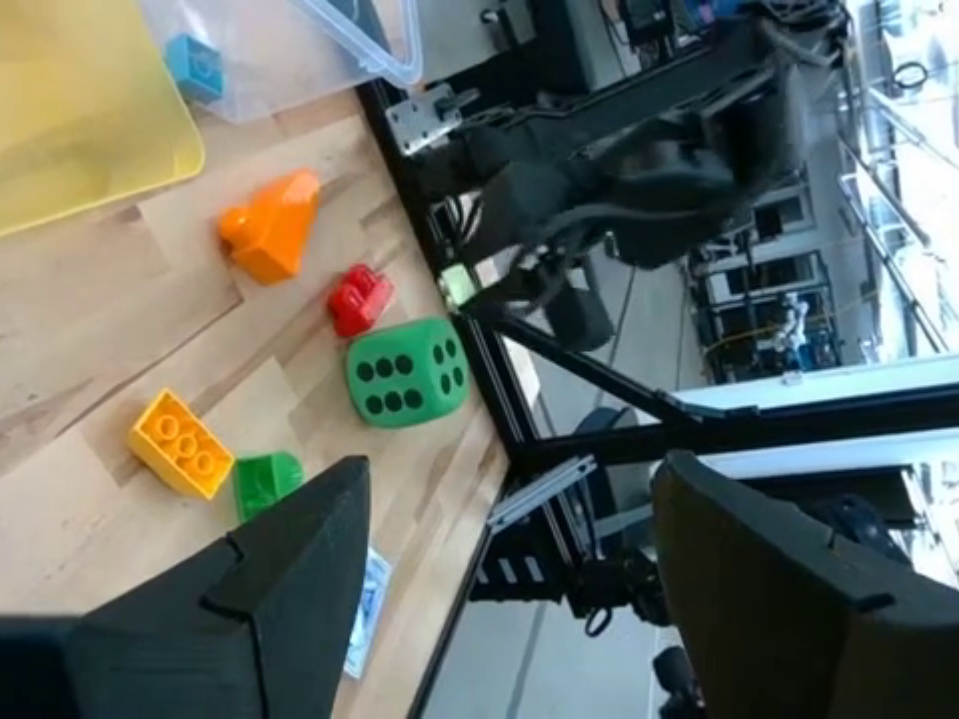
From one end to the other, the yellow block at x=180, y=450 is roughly 0.062 m.
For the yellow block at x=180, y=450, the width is 0.036 m.
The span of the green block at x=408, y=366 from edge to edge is 0.099 m.
